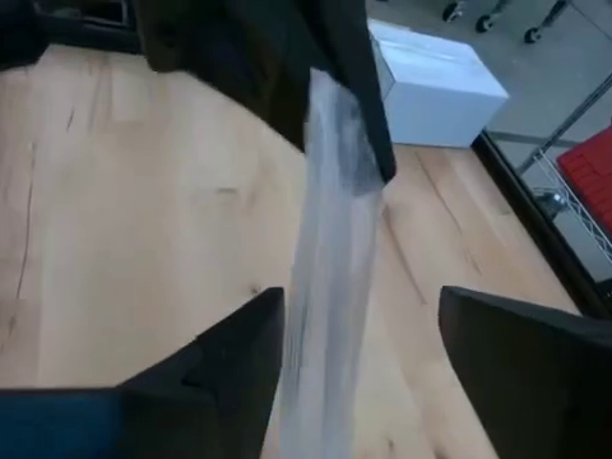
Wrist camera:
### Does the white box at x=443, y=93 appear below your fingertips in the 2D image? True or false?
false

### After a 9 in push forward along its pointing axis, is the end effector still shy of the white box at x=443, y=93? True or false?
true

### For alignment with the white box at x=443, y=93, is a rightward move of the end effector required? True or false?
true

